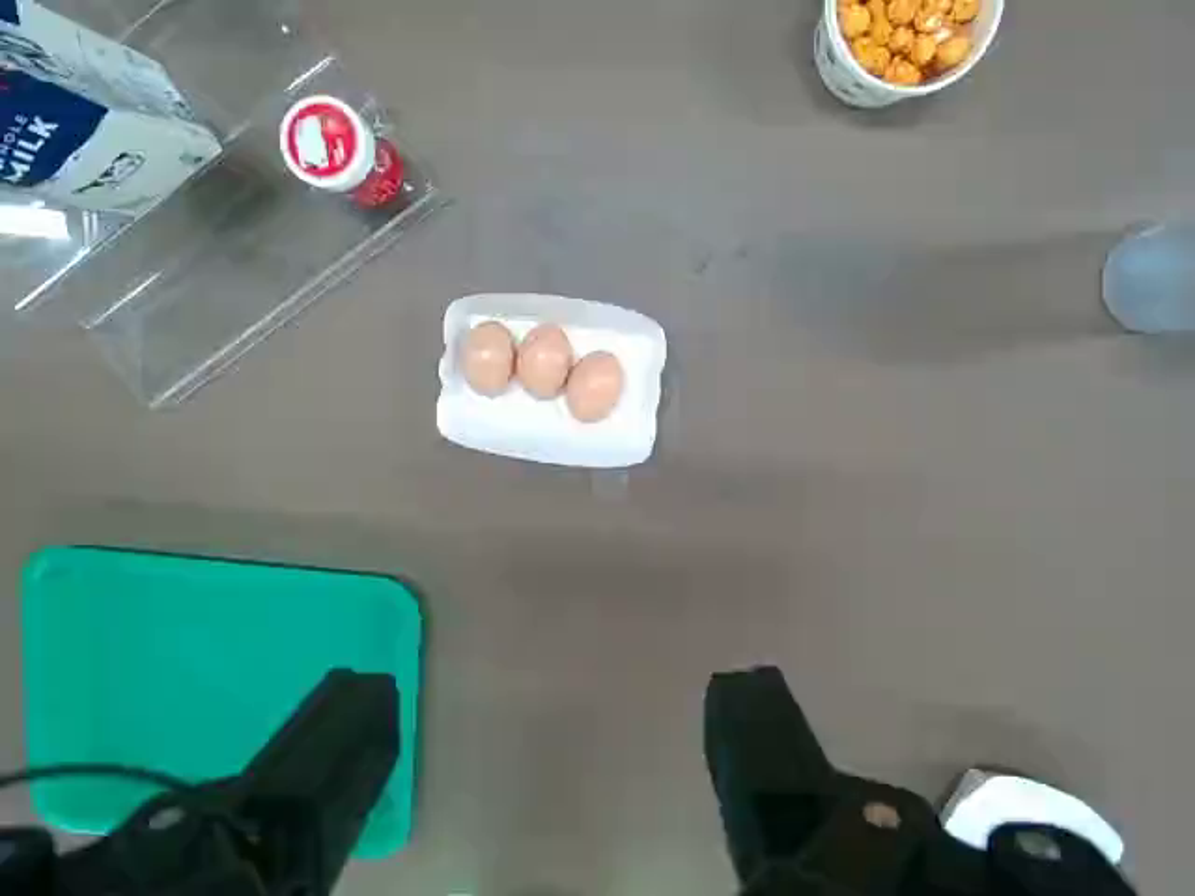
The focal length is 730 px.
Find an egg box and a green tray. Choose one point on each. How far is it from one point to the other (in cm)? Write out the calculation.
Egg box: at (512, 424), depth ≈ 57.6 cm
Green tray: at (168, 663), depth ≈ 62.3 cm
Difference in the image plane ≈ 36.9 cm
Depth difference = 62.3 − 57.6 = 4.7 cm
Distance = √(difference in the image plane² + depth difference²) = √(36.9² + 4.7²) = 37.2 cm
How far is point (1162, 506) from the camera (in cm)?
60.0
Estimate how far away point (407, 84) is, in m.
0.544
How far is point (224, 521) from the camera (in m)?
0.608
